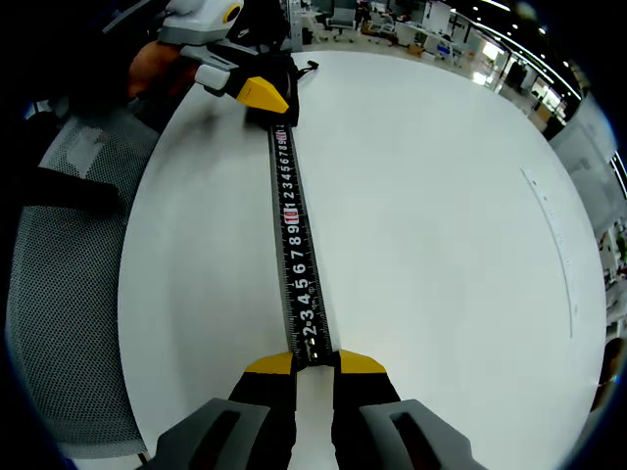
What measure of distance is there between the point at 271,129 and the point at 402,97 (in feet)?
0.62

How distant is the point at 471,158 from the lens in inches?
6.93

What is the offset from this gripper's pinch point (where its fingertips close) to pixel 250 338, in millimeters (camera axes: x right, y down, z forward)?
(-49, -1, 1)

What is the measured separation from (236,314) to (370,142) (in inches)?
7.49

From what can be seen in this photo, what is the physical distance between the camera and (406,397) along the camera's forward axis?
108 millimetres

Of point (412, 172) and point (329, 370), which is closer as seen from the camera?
point (329, 370)

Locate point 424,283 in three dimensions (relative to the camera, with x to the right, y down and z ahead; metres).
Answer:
(0.078, 0.026, 0.135)

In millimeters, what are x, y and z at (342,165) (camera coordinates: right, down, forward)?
(22, -71, 169)

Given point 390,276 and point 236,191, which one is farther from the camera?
point 236,191

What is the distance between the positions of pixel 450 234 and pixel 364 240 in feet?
0.25

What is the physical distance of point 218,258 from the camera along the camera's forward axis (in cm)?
14.5

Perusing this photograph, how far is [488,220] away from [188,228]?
27.8 centimetres

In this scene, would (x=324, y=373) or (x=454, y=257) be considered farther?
(x=454, y=257)

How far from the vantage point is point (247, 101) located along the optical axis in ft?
0.49

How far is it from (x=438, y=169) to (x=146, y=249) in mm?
294

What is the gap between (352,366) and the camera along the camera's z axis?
84 millimetres

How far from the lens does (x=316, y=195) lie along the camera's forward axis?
159mm

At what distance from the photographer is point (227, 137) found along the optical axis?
0.19 m

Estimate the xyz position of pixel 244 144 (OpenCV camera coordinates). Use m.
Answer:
(-0.074, -0.106, 0.183)

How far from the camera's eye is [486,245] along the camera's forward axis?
142 mm

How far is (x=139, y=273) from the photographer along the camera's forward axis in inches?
5.58

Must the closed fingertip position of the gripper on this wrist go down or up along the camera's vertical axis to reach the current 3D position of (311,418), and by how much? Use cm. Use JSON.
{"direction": "down", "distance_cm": 5.4}

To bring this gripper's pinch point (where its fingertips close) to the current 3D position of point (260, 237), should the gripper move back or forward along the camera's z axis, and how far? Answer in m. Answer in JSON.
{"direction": "forward", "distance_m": 0.024}

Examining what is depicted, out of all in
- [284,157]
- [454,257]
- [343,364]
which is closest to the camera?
[343,364]

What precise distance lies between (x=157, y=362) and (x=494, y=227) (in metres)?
0.33

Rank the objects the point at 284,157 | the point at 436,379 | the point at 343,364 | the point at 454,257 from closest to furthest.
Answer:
the point at 343,364, the point at 436,379, the point at 454,257, the point at 284,157

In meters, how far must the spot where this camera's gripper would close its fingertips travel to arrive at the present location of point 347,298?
0.03
